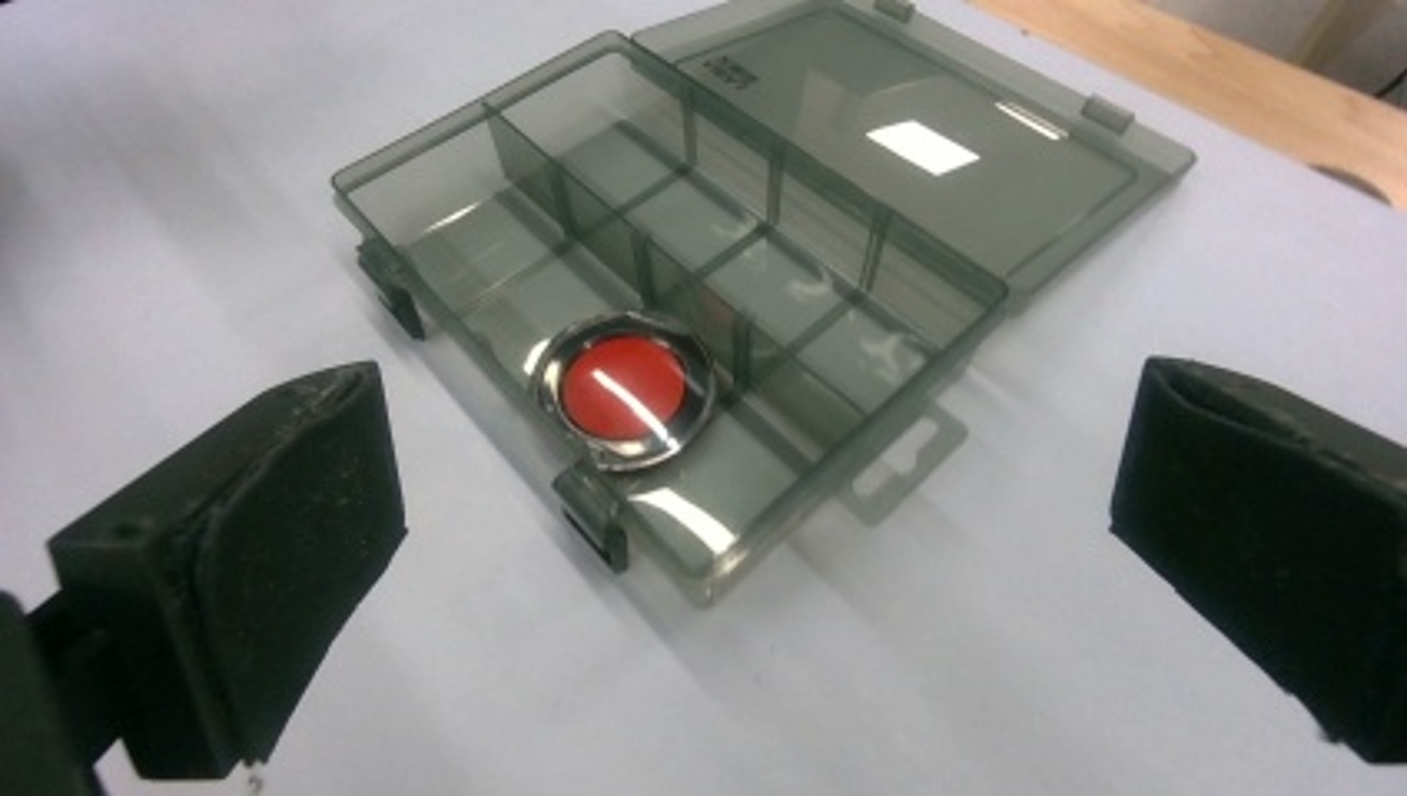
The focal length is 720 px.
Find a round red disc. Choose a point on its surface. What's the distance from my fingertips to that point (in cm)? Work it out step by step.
Where the fingertips would meet: pixel (759, 439), depth ~ 11.2 cm
Round red disc: pixel (622, 383), depth ~ 23.9 cm
Ahead = object depth - fingertip depth = 23.9 - 11.2 = 12.7 cm
Right of the fingertips ~ -3.5 cm
Down from the fingertips ~ -1.1 cm
Straight-line distance = sqrt(ahead**2 + right**2 + down**2) = sqrt(12.7**2 + (-3.5)**2 + (-1.1)**2) = 13.2 cm
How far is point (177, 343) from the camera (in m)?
0.267
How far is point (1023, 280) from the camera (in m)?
0.269
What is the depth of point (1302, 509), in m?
0.064
